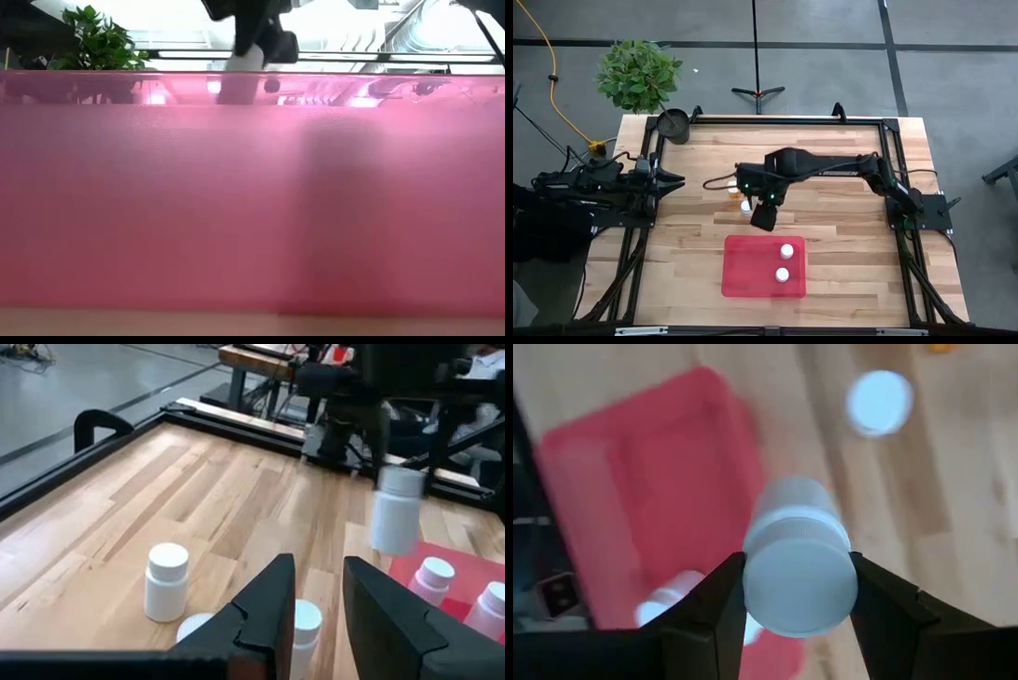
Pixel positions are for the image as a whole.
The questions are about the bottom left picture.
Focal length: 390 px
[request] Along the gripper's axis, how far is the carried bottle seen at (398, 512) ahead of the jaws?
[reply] About 7.8in.
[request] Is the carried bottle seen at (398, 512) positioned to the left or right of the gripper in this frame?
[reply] Should be right.
